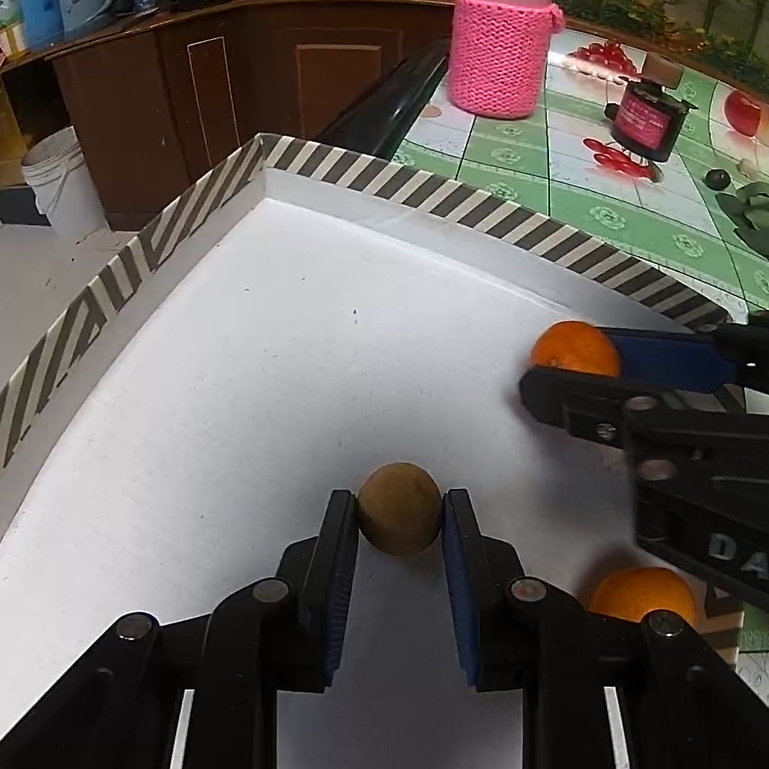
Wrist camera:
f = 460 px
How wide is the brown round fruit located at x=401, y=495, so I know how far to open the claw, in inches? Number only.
0.8
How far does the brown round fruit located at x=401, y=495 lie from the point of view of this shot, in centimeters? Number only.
11.4
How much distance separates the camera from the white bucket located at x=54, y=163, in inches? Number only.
43.5
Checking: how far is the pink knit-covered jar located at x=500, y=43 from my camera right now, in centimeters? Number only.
25.9
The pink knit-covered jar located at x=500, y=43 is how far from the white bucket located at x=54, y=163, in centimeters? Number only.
159.6
